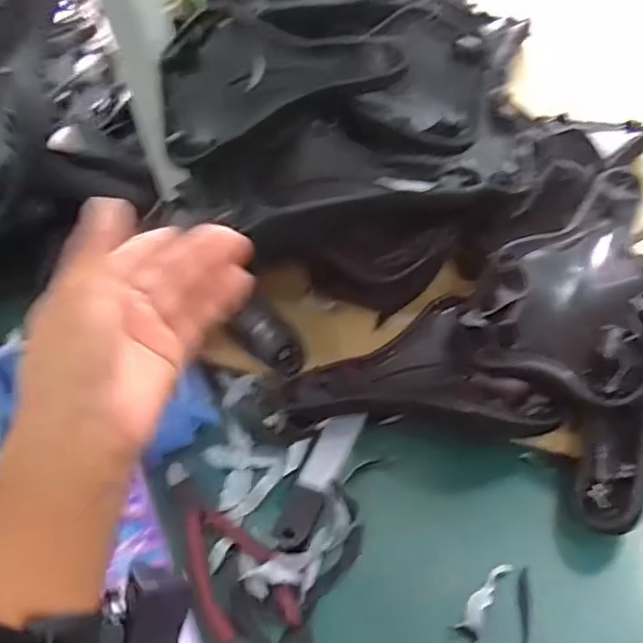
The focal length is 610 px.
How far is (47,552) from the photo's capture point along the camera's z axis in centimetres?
24.6

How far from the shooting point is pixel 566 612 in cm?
37.4

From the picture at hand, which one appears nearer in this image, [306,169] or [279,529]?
[279,529]

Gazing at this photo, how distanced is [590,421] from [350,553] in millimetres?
204

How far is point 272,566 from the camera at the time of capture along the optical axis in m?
0.412

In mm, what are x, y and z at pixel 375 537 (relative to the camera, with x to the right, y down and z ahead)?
(38, 151, 424)

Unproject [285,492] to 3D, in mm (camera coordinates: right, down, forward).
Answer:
(-26, 127, 452)

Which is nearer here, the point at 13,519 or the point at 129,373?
the point at 13,519

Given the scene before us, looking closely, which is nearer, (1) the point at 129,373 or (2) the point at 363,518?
(1) the point at 129,373

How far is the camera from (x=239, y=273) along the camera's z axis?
0.327m

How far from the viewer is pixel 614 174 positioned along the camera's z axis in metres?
0.531

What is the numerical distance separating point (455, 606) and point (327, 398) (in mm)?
175

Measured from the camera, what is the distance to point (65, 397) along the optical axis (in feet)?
0.831

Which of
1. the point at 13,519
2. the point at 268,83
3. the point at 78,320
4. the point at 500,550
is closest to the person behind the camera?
the point at 13,519

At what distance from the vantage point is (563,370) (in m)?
0.428

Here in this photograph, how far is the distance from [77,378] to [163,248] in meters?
0.112

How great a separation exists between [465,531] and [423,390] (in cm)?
10.7

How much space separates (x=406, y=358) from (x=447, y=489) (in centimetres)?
10.8

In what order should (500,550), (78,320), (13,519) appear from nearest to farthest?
(13,519), (78,320), (500,550)

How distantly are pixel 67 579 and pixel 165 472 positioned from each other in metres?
0.227

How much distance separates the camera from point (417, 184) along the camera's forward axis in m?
0.482

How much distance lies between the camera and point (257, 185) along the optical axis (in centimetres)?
53.4

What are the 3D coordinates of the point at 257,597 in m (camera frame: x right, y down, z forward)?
(-0.043, 0.183, 0.404)
